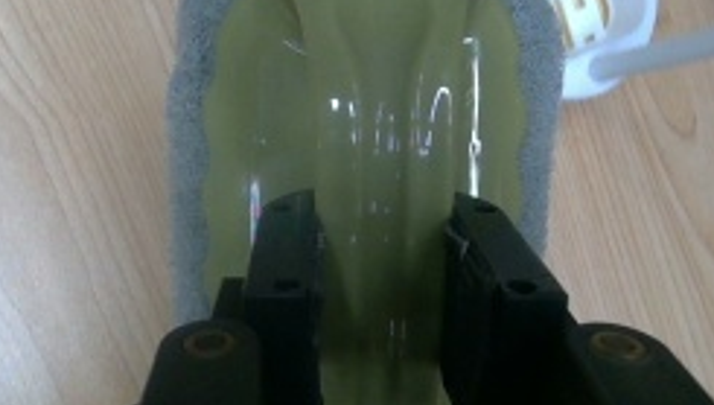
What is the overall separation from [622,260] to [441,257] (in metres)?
0.162

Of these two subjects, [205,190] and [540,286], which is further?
[205,190]

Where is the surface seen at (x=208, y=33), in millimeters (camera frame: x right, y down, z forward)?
(-26, -29, 107)

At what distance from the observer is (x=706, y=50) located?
16.0 centimetres

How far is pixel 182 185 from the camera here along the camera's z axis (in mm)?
115

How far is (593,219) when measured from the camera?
0.231m

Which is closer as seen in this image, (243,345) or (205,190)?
(243,345)

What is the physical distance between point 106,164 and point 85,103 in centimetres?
1.8

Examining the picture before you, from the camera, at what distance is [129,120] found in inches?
6.91

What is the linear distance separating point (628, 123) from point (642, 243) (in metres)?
0.044

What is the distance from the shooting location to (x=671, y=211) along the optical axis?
0.243 metres

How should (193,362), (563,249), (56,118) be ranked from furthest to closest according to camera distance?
(563,249), (56,118), (193,362)

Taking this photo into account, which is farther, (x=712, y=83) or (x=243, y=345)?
(x=712, y=83)

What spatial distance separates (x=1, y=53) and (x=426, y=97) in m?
0.128

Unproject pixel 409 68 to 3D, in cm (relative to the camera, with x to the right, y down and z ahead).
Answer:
(0.8, -2.0, 9.6)

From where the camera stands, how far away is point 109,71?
0.568 ft

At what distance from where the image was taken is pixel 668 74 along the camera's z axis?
9.43 inches

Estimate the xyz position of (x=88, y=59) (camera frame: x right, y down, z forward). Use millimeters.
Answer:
(-74, -40, 171)

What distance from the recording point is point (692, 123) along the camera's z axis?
0.244 meters

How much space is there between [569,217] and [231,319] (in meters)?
0.173

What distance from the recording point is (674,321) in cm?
24.6

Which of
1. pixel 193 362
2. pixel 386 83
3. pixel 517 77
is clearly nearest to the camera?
pixel 193 362
